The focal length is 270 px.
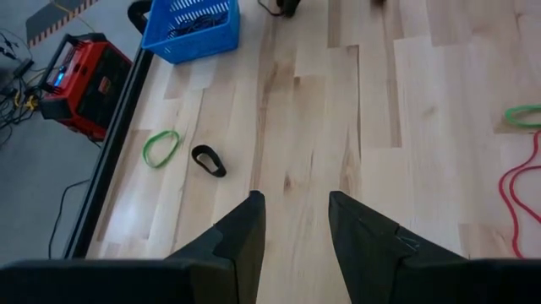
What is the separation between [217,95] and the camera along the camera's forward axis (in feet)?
1.350

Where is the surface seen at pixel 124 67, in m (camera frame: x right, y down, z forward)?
(-0.892, -0.527, 1.635)

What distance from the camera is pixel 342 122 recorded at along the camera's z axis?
0.333 m

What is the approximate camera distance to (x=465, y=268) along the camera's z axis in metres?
0.040

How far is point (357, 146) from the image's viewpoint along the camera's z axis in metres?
0.316

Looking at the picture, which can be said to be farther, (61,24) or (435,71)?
(61,24)

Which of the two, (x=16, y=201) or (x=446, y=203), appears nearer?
(x=446, y=203)

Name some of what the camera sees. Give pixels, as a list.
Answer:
- small black band (208, 159)
- green band (159, 147)

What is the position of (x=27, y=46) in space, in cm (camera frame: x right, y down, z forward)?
(-223.8, -98.3, 247.3)

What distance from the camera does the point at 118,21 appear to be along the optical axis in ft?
7.129

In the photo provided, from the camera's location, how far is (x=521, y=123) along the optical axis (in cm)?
27.3

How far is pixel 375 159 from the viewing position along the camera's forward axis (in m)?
0.304

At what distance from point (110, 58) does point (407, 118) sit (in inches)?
67.24

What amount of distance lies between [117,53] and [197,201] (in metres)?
1.613

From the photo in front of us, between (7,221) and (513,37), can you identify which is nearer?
(513,37)

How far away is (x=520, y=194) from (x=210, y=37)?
1.365 ft

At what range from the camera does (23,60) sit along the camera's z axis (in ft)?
7.896

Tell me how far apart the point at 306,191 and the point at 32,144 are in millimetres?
2372
